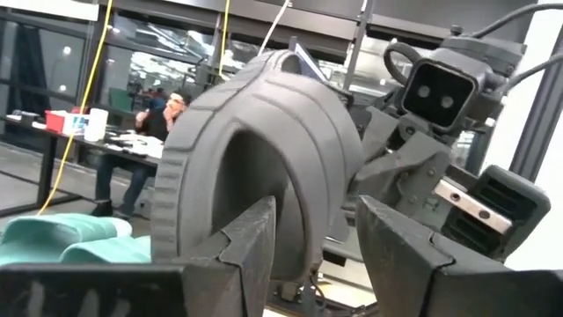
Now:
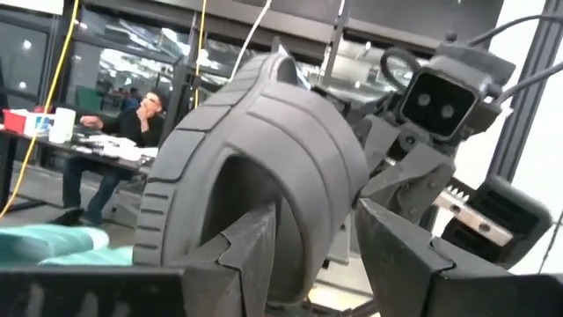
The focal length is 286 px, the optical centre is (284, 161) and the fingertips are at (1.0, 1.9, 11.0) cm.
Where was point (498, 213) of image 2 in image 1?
[498, 200]
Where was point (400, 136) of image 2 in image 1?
[400, 126]
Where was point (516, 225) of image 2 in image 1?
[515, 212]
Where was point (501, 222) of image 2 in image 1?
[501, 209]
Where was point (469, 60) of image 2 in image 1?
[472, 51]
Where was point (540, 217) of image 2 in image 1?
[538, 203]
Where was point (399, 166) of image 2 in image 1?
[397, 154]
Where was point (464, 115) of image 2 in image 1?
[463, 105]
